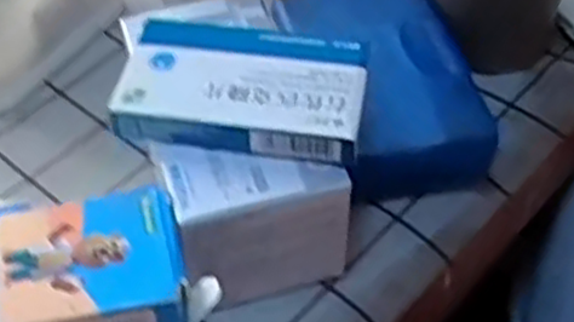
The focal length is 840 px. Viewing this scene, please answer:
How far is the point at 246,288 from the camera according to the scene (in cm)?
36.1

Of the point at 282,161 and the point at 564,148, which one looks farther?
the point at 564,148

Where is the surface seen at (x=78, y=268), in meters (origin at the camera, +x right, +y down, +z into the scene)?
(-0.076, 0.039, 0.300)

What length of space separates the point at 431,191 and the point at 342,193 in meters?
0.089

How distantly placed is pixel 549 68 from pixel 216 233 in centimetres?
24.5

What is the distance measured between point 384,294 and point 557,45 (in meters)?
0.204

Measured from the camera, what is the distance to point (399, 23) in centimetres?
44.7

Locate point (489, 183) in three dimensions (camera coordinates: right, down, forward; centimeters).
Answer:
(9.9, 1.1, 42.4)

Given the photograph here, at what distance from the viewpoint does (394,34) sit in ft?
1.433

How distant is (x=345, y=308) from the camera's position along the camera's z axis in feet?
1.232

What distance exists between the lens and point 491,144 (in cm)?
40.3

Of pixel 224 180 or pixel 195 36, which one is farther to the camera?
pixel 195 36

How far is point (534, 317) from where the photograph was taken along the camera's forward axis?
556mm

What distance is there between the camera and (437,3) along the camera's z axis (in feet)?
1.530

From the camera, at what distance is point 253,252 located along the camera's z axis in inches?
13.70

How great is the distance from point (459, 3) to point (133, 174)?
0.652 ft

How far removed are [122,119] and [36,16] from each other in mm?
150

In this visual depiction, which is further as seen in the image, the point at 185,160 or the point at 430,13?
the point at 430,13

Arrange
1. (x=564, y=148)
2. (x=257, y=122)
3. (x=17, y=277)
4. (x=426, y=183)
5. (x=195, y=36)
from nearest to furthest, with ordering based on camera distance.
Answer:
1. (x=17, y=277)
2. (x=257, y=122)
3. (x=195, y=36)
4. (x=426, y=183)
5. (x=564, y=148)

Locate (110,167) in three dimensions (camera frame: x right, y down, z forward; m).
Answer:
(-0.088, 0.003, 0.418)

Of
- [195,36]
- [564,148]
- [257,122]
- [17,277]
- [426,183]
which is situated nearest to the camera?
[17,277]

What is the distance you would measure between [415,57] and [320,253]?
0.120 metres

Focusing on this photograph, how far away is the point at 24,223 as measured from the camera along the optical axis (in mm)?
317
